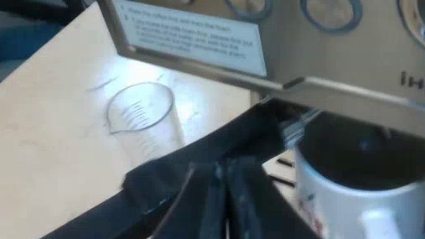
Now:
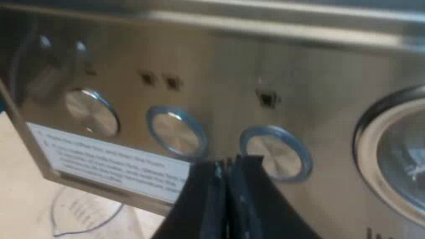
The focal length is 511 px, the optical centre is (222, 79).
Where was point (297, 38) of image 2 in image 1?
out of view
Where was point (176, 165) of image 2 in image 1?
[242, 28]
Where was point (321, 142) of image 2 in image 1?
out of view
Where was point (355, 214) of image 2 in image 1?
[393, 59]
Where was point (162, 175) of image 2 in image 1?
[227, 40]
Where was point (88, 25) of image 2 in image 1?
out of view
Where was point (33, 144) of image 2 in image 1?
[113, 20]
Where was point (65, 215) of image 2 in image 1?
[118, 120]
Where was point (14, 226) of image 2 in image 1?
[63, 142]
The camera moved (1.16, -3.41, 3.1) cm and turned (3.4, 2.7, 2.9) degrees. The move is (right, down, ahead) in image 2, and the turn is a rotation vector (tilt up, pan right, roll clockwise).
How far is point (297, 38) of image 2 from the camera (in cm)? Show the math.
Same point in image 1: out of view, so can't triangulate
Depth ≈ 10.6 cm
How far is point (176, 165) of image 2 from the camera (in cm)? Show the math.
Same point in image 1: (242, 28)
Lens distortion: small
Corrected for the turn = (242, 28) rotated by (-3.4, -2.7, -2.9) degrees = (216, 58)
Parallax in y = 58 - 165 = -107 px
Pixels from centre = 58 - 79 = -21 px
Depth = (focal length · move down - pixels from centre · move ahead) / parallax = (511 · (-3.41) - (-21) · 3.1) / (-107) = (-1742.51 - (-65.1)) / (-107) = -1677.41 / (-107) = 15.7 cm
